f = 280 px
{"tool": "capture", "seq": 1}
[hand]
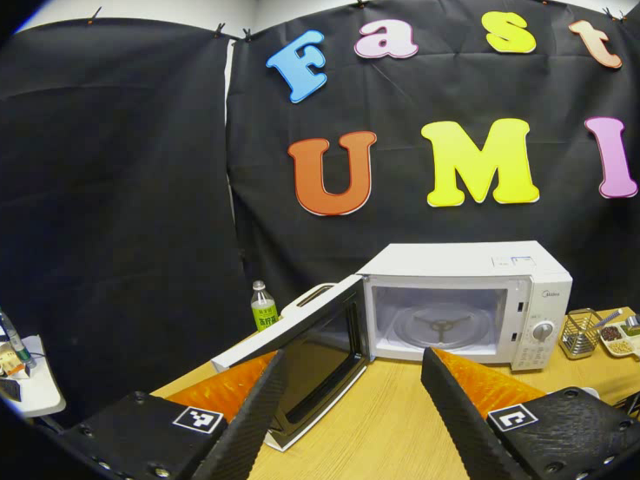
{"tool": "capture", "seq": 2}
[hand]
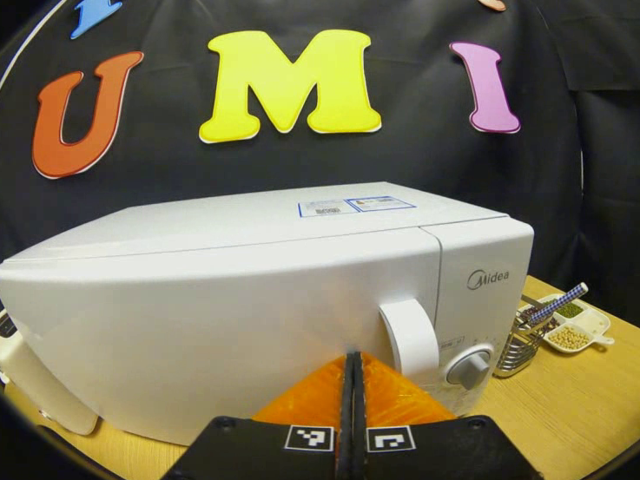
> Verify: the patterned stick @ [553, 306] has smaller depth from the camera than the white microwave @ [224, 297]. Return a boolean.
False
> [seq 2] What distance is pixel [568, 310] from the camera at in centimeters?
32.3 cm
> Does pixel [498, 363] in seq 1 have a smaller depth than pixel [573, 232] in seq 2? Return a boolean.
True
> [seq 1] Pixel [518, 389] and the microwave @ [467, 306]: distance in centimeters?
57.7 cm
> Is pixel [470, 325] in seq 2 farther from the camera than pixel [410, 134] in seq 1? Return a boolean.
False
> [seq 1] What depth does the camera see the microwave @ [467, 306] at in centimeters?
57.7 cm
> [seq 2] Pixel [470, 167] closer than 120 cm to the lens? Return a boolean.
True
